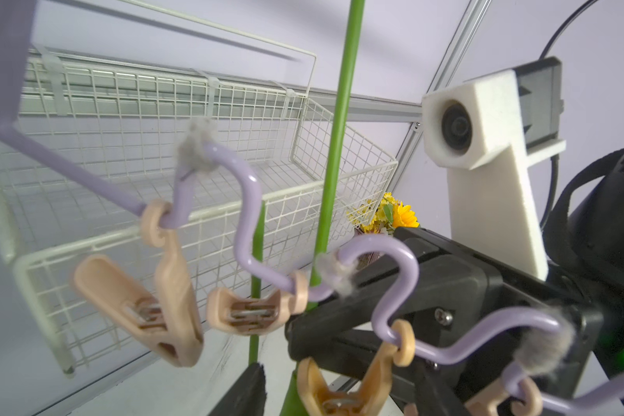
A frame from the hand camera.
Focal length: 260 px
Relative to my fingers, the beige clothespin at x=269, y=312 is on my left.
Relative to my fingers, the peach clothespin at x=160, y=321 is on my left.
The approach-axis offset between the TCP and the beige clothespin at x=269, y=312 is 0.009 m.
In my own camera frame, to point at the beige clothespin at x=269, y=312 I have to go up.
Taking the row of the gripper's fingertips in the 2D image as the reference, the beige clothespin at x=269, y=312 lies above it.
